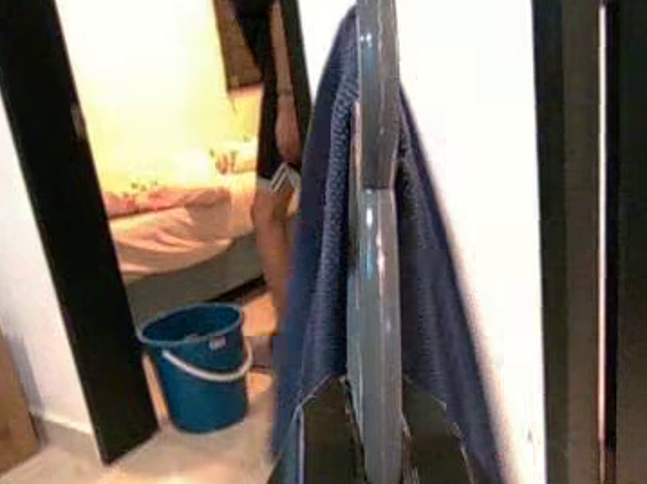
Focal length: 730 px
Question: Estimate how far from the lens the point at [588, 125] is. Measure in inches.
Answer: around 34.8 in

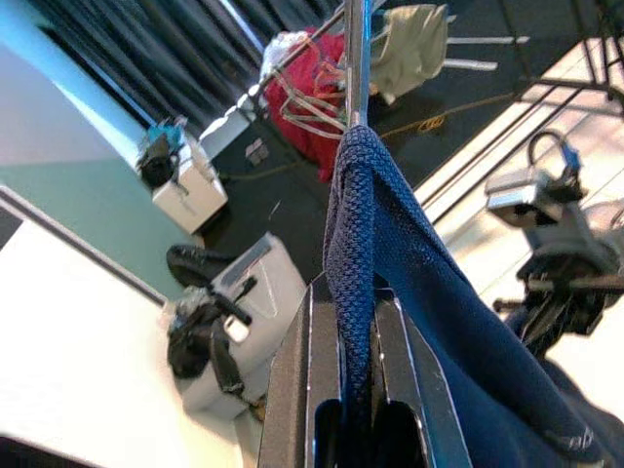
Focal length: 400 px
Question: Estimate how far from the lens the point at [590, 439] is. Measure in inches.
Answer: around 6.1 in

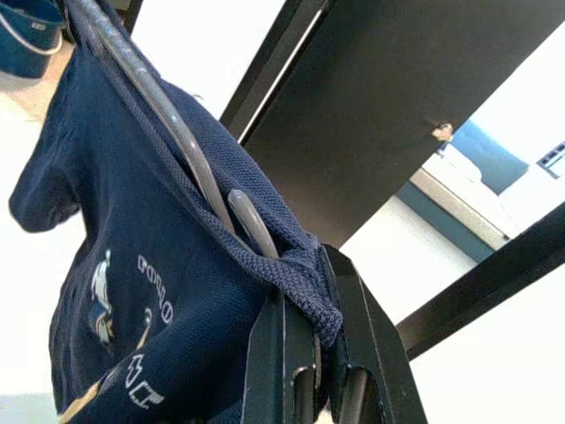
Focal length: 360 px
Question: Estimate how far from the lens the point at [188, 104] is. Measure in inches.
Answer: around 4.5 in

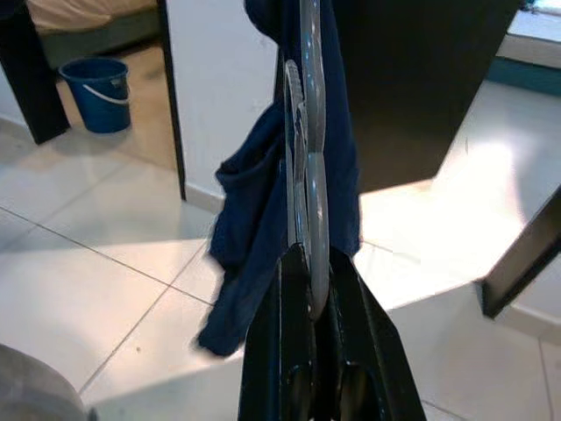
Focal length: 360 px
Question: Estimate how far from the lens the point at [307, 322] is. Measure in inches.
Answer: around 2.7 in

